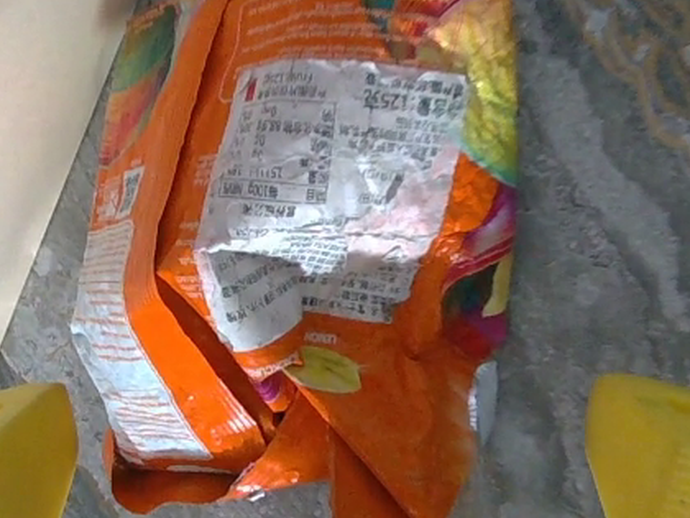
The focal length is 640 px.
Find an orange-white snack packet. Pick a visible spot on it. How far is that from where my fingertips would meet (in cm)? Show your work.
Where the fingertips would meet: at (331, 410), depth ≈ 9.3 cm
Orange-white snack packet: at (298, 260), depth ≈ 13.1 cm
Forward = object depth - fingertip depth = 13.1 - 9.3 = 3.8 cm
Right of the fingertips ≈ -0.6 cm
Down from the fingertips ≈ -1.6 cm
Straight-line distance = √(forward² + right² + down²) = √(3.8² + (-0.6)² + (-1.6)²) = 4.2 cm
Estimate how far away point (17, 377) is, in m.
0.22
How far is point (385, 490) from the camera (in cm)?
12.5
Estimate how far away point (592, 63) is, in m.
0.15
